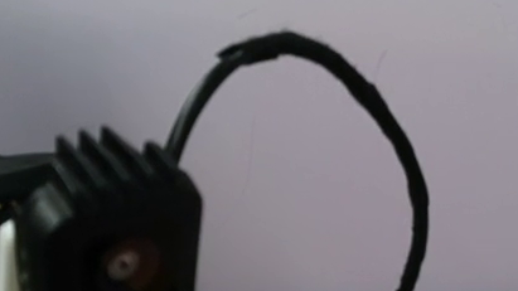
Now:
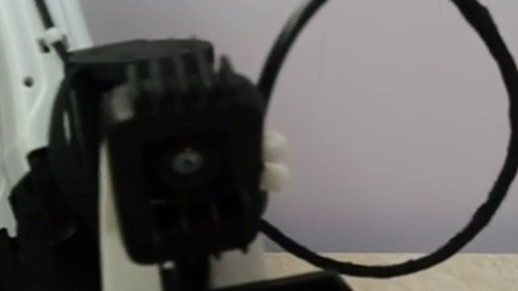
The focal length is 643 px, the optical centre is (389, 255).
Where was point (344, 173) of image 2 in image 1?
[281, 261]
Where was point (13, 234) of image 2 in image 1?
out of view
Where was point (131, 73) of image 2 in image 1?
moved
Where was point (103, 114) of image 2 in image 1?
moved
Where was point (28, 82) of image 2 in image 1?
out of view
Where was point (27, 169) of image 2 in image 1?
out of view
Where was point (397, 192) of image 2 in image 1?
[337, 278]
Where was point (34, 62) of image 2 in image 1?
out of view
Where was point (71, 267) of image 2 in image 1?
out of view
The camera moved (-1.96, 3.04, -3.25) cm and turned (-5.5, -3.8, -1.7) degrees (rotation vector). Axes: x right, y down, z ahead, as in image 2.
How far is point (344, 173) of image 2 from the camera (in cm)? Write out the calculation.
Same point in image 1: (281, 261)
Lens distortion: small
Without the rotation = (281, 261) rotated by (5.5, 3.8, 1.7) degrees = (325, 197)
Parallax in y = 197 - 173 = 24 px
Pixels from centre = 197 - 255 = -58 px
Depth = (focal length * move down - pixels from centre * move ahead) / parallax = (643 * 3.04 - (-58) * (-3.25)) / 24 = (1954.72 - 188.5) / 24 = 1766.22 / 24 = 73.6 cm
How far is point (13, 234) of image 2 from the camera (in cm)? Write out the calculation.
Same point in image 1: out of view, so can't triangulate
Depth by eye ≈ 38.6 cm
